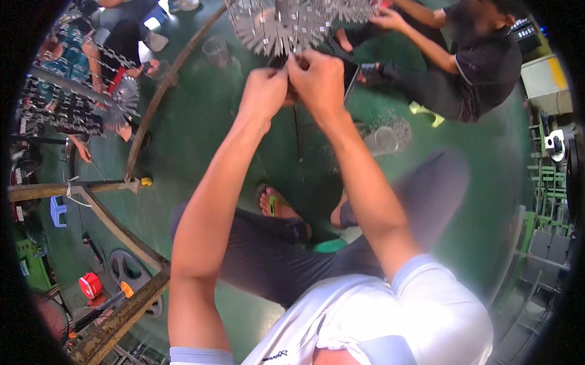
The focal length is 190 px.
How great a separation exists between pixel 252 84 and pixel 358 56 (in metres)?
0.738

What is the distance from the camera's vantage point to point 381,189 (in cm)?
28.5

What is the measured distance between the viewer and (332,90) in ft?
0.820

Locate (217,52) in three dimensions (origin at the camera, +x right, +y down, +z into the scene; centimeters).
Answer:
(-33.0, -54.2, 60.6)

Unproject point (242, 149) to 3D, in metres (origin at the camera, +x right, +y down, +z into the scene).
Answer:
(-0.068, -0.040, 0.233)

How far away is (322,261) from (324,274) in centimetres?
3.8

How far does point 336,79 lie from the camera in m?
0.241

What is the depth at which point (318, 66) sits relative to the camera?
0.759 feet

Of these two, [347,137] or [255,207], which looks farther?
[255,207]

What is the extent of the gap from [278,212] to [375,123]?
1.870 feet

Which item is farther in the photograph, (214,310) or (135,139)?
(135,139)

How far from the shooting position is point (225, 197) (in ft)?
0.775

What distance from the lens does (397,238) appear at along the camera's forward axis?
26.3 centimetres

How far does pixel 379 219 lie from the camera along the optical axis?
28.9 centimetres

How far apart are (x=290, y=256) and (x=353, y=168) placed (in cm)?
27.2

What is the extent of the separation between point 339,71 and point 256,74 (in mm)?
124

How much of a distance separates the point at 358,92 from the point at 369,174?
0.650 meters

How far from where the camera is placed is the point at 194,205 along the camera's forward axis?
220mm

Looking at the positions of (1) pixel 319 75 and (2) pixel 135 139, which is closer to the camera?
(1) pixel 319 75

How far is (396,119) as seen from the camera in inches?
30.30

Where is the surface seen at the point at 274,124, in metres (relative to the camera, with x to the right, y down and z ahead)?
(-0.085, -0.229, 0.746)
